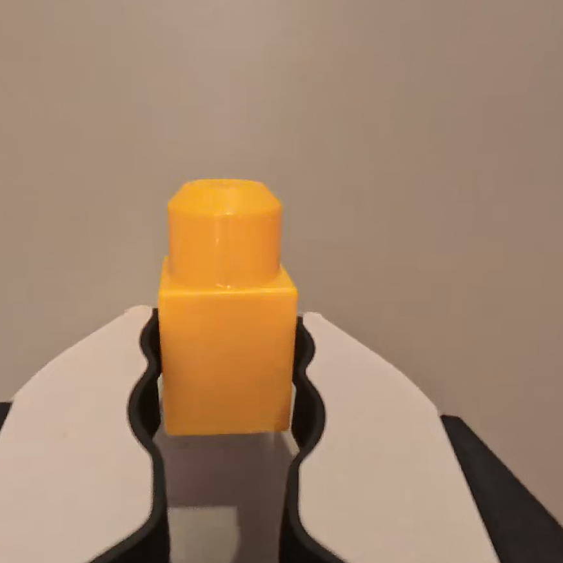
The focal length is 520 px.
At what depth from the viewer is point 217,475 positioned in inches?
7.12

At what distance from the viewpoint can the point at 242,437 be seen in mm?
188

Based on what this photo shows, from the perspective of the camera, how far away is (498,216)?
0.835ft

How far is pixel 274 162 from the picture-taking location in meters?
0.241

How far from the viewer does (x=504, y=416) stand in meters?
0.215

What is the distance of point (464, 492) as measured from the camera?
78mm

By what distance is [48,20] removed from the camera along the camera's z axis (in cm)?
24.6

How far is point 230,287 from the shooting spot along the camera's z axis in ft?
0.376
